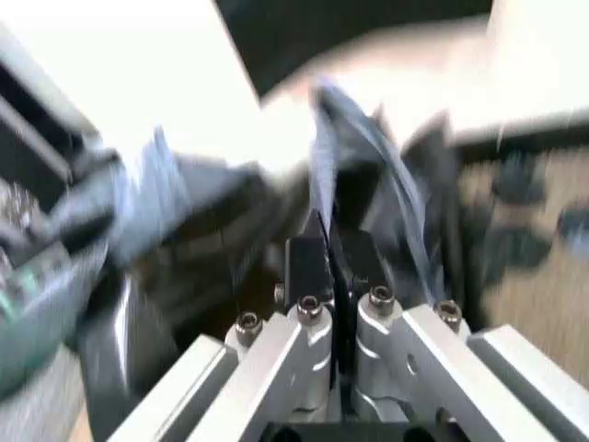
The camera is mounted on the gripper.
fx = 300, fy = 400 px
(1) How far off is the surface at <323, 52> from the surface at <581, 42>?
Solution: Somewhere around 30.4 cm.
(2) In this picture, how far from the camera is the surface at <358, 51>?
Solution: Around 42.3 cm.
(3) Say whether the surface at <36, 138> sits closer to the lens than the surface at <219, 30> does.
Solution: No.
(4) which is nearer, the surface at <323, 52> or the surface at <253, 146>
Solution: Looks like the surface at <323, 52>.
